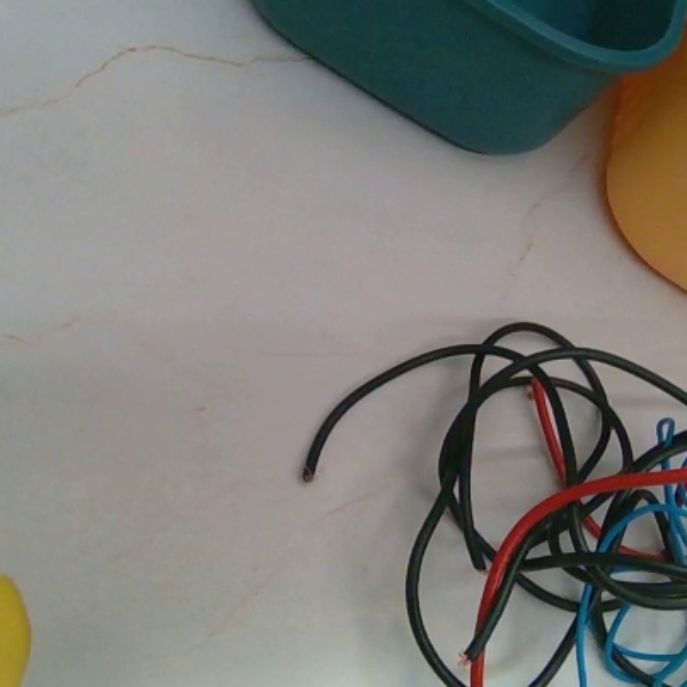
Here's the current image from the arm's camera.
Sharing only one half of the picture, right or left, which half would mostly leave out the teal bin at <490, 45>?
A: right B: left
B
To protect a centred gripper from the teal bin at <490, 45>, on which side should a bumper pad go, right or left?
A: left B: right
B
